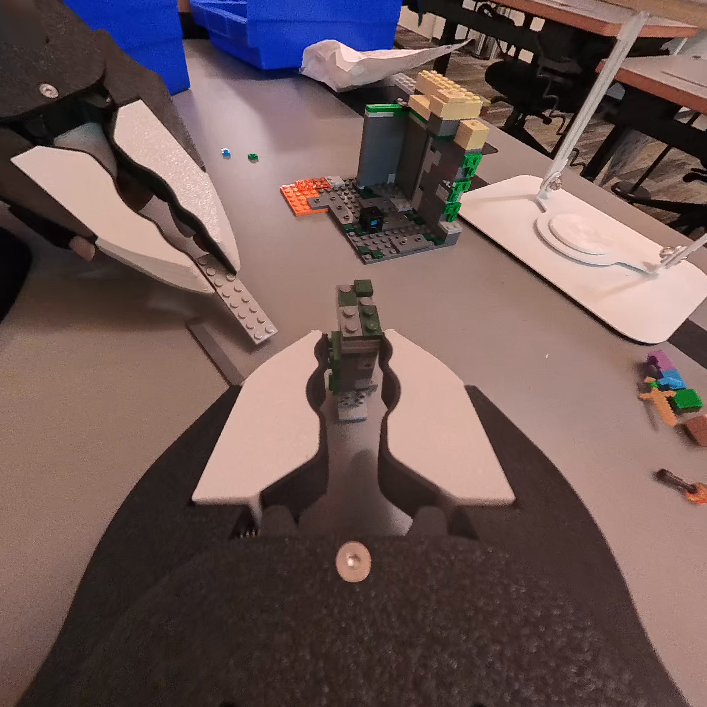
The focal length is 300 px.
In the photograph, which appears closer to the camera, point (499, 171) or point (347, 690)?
point (347, 690)

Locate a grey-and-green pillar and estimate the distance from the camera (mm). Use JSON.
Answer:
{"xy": [354, 344], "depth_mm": 122}

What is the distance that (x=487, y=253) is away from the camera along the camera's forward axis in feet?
0.908

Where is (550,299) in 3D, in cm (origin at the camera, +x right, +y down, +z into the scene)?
(16.7, -4.6, 25.2)

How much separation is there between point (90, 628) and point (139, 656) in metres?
0.012

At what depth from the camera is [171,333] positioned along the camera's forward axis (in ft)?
0.623

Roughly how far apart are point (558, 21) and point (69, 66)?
5.955 feet

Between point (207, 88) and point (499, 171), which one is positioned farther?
point (207, 88)

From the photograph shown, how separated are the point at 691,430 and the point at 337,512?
0.748 ft

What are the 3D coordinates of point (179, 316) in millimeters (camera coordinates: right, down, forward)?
(-116, -25, 198)

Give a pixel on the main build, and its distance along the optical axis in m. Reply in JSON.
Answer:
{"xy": [401, 199], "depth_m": 0.300}

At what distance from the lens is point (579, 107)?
1.443m

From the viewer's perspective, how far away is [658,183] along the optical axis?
2200 mm

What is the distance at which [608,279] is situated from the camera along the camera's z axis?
26.9cm

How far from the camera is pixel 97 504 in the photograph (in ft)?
0.443

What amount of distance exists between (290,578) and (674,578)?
206 mm

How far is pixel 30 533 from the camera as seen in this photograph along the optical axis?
12.6 centimetres

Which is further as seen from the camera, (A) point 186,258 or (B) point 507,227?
(B) point 507,227

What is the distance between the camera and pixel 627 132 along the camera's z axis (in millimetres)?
1344
